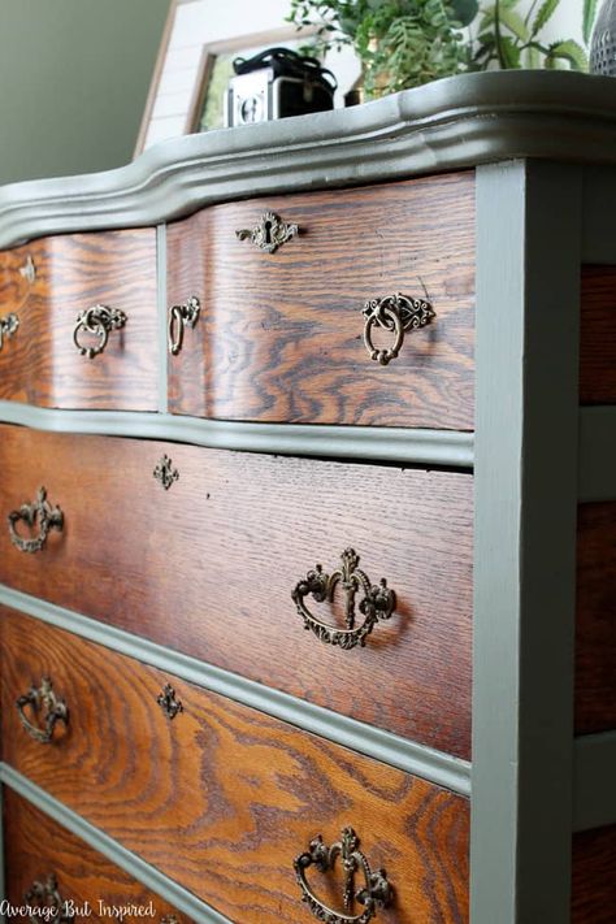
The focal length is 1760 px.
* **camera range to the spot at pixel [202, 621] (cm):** 165.3
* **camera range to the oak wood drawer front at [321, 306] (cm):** 146.3
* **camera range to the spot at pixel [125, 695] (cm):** 180.2
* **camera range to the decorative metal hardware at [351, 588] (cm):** 144.6
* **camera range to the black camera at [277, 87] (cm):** 183.7
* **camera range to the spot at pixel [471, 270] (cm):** 132.8
